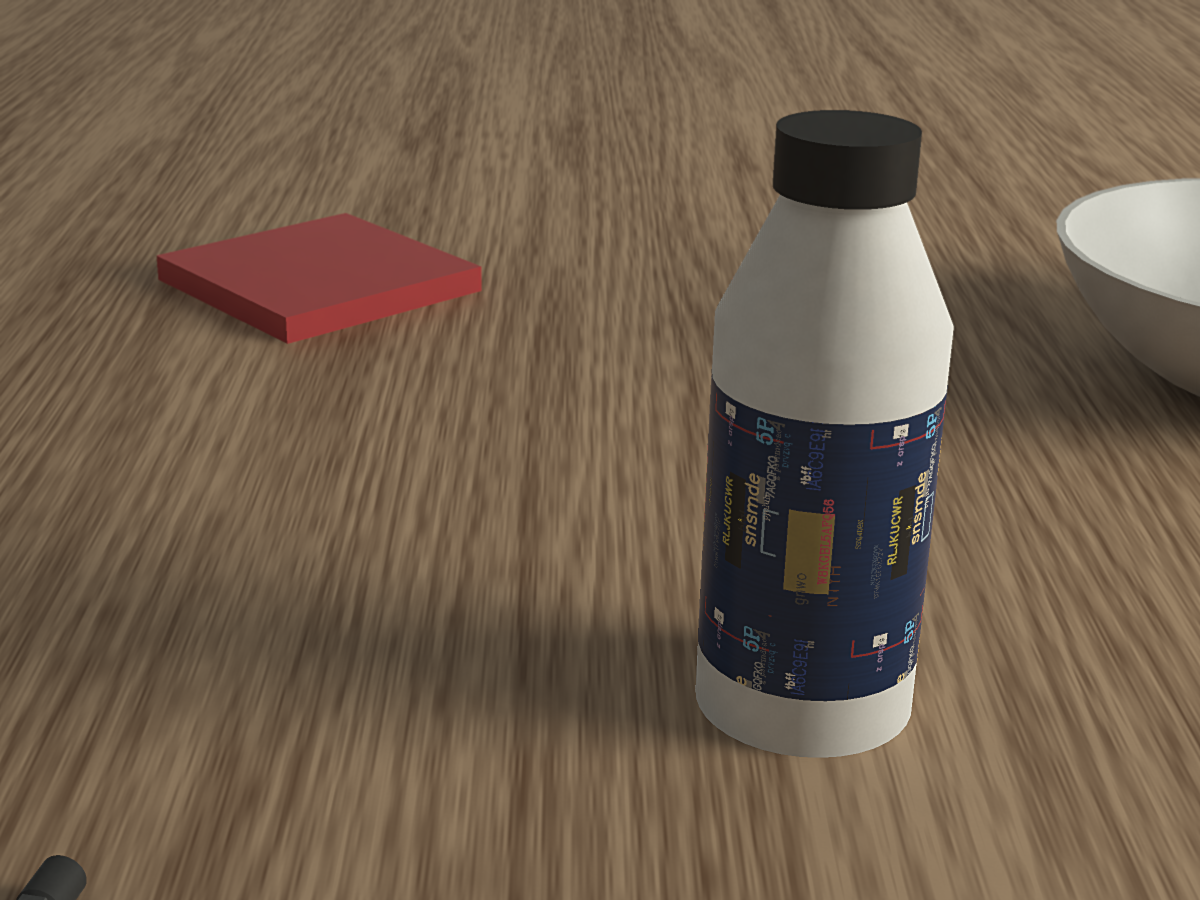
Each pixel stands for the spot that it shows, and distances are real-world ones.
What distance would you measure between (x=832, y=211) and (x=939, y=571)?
0.502ft

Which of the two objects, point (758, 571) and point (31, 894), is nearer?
point (31, 894)

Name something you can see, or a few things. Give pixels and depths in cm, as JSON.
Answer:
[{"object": "tile", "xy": [318, 276], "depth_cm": 66.7}]

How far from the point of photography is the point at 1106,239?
651 mm

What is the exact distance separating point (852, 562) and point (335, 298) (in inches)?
12.19

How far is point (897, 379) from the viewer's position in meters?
0.371

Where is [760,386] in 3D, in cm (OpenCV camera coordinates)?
(3.3, -1.3, 37.6)

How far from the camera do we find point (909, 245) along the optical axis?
373 mm

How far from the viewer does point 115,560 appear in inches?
19.06

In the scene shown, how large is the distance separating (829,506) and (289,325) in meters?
0.300

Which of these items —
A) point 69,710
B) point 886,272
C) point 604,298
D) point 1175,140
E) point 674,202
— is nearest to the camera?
point 886,272

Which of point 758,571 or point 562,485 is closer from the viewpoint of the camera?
point 758,571

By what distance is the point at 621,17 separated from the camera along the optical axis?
1.173 metres

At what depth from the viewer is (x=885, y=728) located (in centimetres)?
41.0

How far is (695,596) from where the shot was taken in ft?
1.552

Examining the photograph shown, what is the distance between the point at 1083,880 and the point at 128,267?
465mm

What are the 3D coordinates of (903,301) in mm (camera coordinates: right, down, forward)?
(62, -30, 370)

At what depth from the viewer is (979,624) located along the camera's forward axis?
46.3cm
